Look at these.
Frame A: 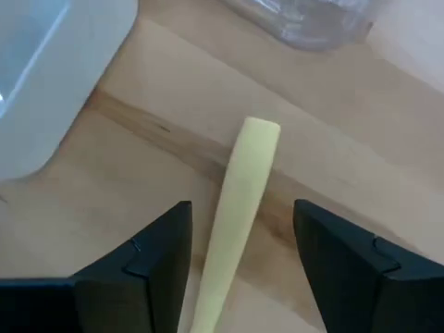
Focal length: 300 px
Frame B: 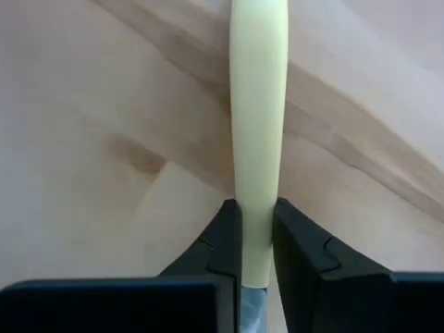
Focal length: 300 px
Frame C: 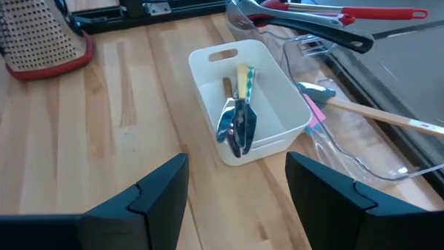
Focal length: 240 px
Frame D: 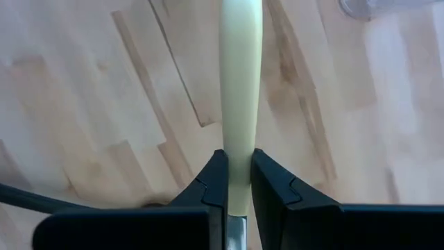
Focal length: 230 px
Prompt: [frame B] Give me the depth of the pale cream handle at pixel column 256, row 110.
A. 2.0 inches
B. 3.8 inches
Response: B. 3.8 inches

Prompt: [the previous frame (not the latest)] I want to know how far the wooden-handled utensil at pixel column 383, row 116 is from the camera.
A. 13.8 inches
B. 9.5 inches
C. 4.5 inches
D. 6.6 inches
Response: A. 13.8 inches

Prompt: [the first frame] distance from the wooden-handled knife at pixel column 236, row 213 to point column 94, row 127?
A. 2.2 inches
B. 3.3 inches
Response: B. 3.3 inches

